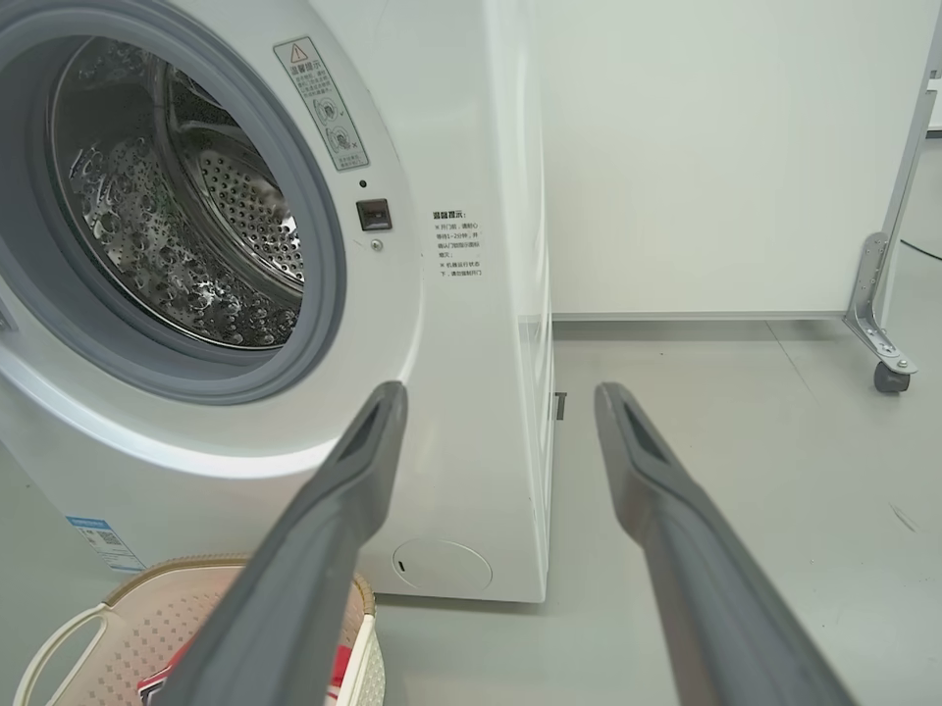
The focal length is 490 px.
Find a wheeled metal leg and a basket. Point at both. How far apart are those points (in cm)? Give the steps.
Wheeled metal leg: at (894, 371), depth ≈ 76.3 cm
Basket: at (152, 614), depth ≈ 47.3 cm
Offset across the image ≈ 102.6 cm
Depth offset = 76.3 - 47.3 = 29.0 cm
Distance = sqrt(offset across the image^2 + depth offset^2) = sqrt(102.6^2 + 29.0^2) = 106.6 cm
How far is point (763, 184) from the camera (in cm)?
77.8
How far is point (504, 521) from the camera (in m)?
0.444
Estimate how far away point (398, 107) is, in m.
0.267
